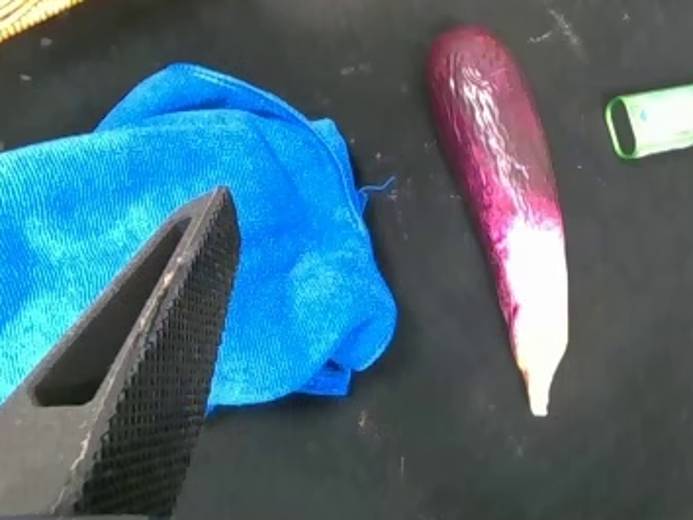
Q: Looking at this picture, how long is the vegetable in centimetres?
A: around 14.9cm
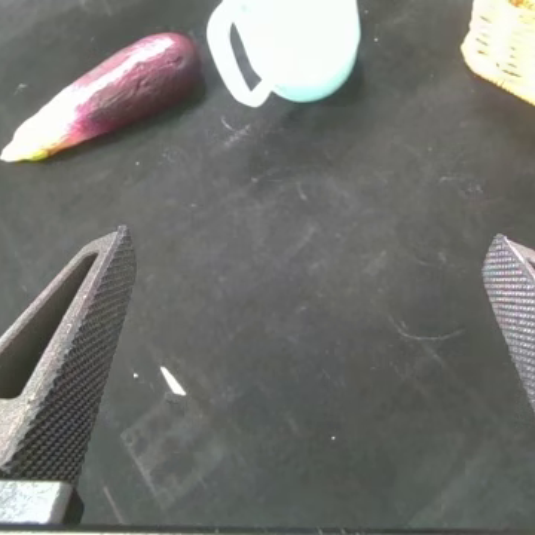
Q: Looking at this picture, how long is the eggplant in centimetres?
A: around 16.7cm
